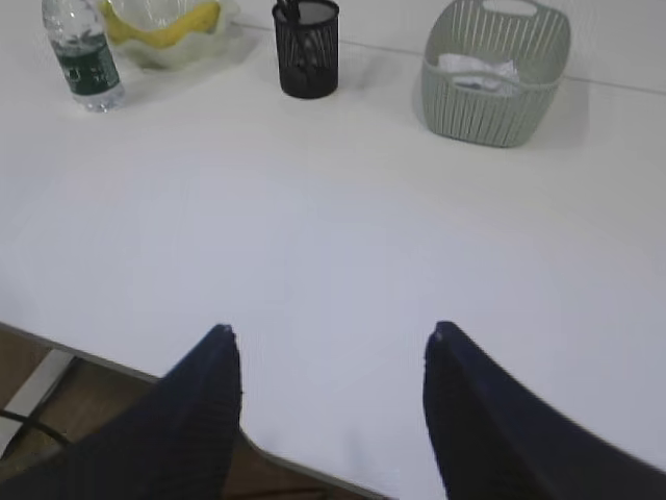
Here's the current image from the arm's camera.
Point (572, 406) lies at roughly 38.2 centimeters from the camera.
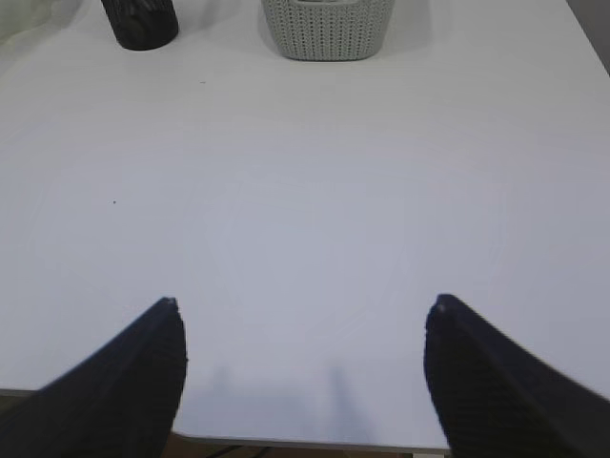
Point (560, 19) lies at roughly 57.2 centimeters from the camera.
